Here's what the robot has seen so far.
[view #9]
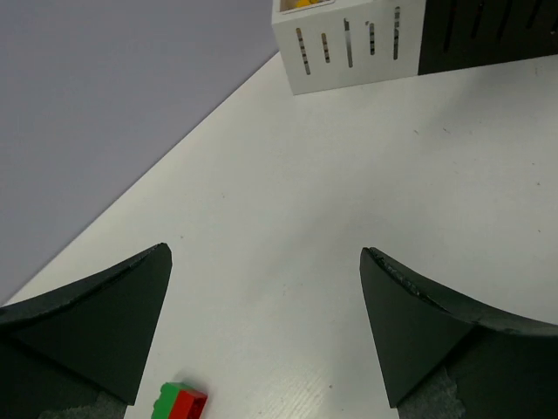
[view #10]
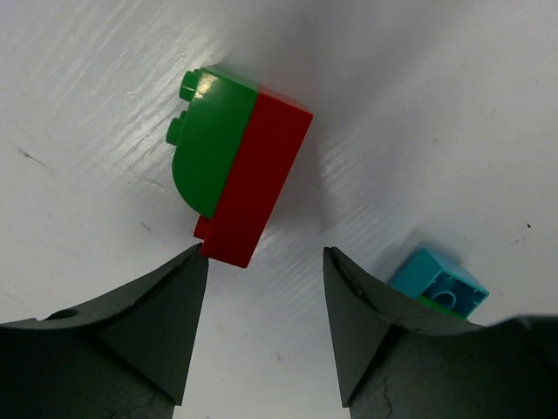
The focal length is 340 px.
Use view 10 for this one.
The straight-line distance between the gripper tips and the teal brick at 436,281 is 83 millimeters.
